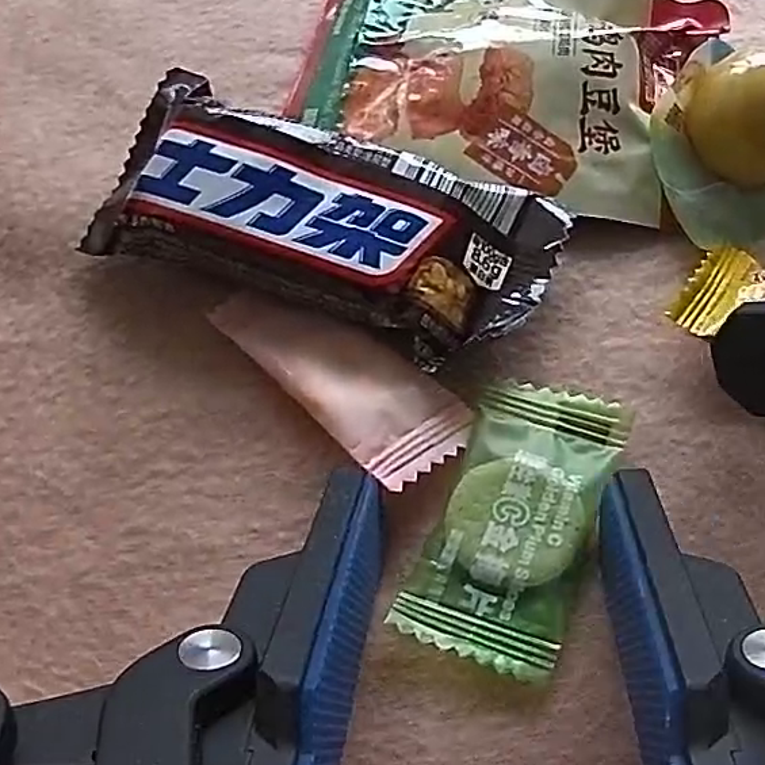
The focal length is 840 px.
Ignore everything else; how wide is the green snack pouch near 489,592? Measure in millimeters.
21 millimeters

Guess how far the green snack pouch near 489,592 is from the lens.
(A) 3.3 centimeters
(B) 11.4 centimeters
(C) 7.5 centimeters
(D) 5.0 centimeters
B

